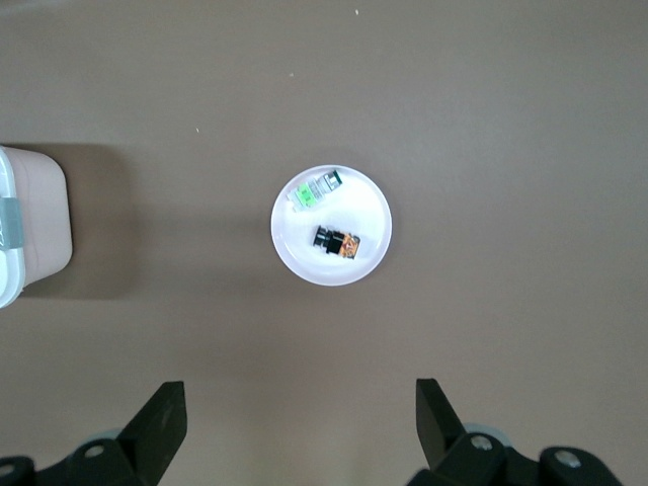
If I drew a straight line from the spot at pixel x=113, y=68 to the spot at pixel x=419, y=331, how long would it be (centimetres)? Tell me briefly. Best guess: 63.5 centimetres.
Give the pixel coordinates of the white plate. x=371, y=266
